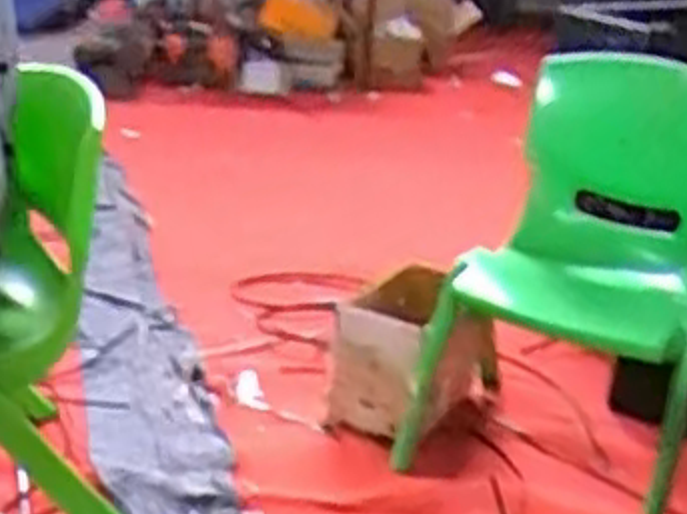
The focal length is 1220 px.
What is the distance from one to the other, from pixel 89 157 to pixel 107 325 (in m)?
0.656

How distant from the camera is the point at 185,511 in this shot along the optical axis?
143.2 cm

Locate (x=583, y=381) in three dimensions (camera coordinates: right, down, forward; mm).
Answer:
(377, 195, 1953)

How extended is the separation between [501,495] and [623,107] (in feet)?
1.708

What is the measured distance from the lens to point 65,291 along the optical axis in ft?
4.242

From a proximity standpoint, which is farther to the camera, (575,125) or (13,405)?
(575,125)

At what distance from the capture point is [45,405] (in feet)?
5.252

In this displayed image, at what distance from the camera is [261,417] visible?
1.688 m

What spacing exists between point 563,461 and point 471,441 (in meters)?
0.121

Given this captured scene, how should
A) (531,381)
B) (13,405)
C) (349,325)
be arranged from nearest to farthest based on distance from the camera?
(13,405) < (349,325) < (531,381)

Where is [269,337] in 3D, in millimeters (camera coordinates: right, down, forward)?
(-116, 125, 1895)

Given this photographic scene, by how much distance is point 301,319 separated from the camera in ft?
6.455

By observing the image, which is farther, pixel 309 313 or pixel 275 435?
pixel 309 313

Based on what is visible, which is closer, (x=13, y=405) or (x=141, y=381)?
(x=13, y=405)

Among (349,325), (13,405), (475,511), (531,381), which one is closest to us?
(13,405)

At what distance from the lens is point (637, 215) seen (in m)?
1.647

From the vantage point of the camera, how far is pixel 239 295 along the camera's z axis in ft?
6.643

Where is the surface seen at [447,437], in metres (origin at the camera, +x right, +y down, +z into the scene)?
(0.139, 0.242, 1.650)

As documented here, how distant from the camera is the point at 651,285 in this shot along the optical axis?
157.3cm

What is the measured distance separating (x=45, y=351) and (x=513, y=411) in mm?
808

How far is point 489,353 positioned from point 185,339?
0.450m

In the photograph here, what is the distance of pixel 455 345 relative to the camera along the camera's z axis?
1.696 m

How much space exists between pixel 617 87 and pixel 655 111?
0.058 metres
